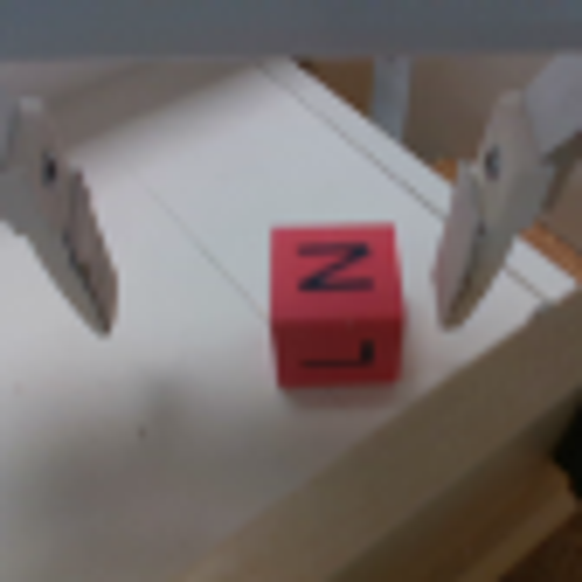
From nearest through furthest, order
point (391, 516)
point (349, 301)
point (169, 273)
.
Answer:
point (391, 516)
point (349, 301)
point (169, 273)

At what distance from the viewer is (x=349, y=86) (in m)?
0.352

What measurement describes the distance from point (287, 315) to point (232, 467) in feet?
0.147

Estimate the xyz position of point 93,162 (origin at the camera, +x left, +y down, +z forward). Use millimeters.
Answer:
(75, -48, 269)

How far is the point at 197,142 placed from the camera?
10.77 inches

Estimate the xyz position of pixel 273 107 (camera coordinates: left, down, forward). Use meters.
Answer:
(0.009, -0.072, 0.283)

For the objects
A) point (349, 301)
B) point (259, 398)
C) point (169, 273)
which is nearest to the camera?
point (349, 301)

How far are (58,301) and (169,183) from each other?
59mm

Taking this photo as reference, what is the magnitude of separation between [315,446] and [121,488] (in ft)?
0.170

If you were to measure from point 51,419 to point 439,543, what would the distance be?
4.43 inches

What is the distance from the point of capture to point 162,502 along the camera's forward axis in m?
0.189

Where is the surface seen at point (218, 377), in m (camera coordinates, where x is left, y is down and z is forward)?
(0.023, 0.025, 0.211)

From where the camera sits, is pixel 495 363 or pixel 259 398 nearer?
pixel 495 363

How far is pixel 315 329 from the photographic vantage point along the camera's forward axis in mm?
185

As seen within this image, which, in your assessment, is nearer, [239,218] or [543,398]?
[543,398]

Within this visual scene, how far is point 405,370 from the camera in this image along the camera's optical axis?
8.23 inches

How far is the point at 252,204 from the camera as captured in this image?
0.827 feet

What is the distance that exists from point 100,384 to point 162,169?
0.294ft

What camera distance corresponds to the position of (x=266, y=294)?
8.98 inches

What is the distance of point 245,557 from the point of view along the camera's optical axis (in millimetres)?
117

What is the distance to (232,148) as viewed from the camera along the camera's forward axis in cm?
27.0

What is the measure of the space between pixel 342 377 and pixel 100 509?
0.072 m

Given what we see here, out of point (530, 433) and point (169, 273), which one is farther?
point (169, 273)
